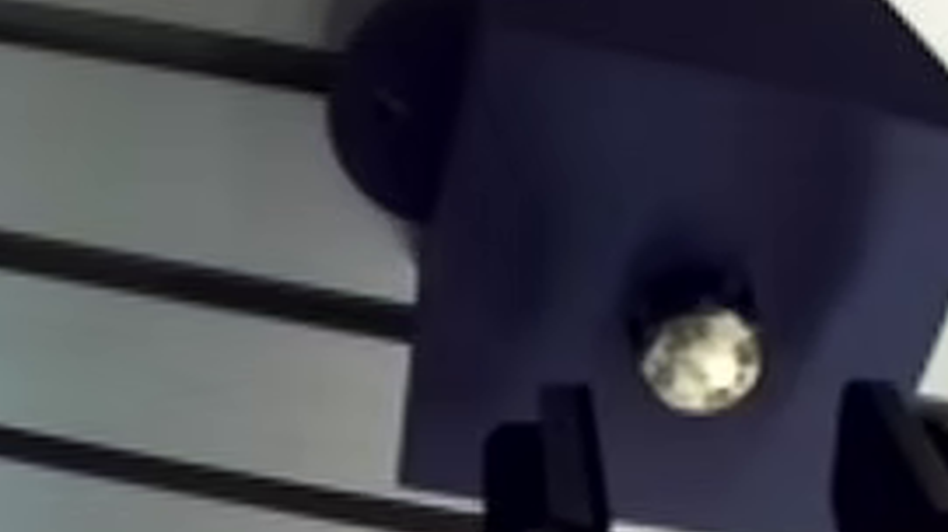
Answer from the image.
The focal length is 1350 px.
Query: Width across the small shiny bolt near (697, 351), please.
1) 29 mm
2) 17 mm
Result: 2) 17 mm
Query: Estimate how far from the lens the small shiny bolt near (697, 351) is.
1) 181 mm
2) 388 mm
3) 84 mm
4) 832 mm
Result: 1) 181 mm
